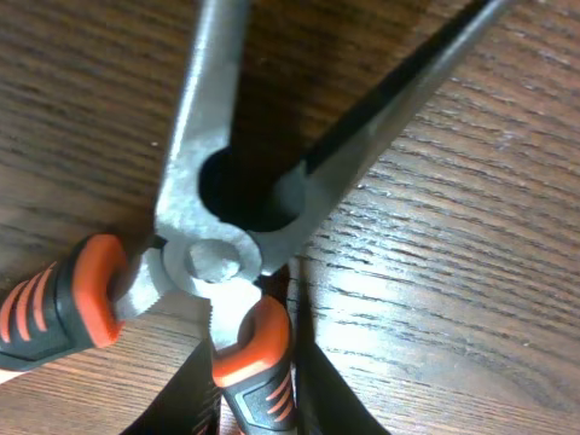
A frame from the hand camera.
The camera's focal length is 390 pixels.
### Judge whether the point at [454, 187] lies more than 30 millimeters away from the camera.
Yes

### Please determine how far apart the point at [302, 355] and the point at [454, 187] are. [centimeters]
Close to 4.6 centimeters.

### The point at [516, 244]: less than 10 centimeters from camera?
Yes

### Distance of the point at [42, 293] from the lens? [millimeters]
Looks like 66 millimeters.

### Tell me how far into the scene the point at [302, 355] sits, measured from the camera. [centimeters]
The camera is 8.5 centimeters from the point at [302, 355].

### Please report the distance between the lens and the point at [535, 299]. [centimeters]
It's roughly 9.2 centimeters from the lens.

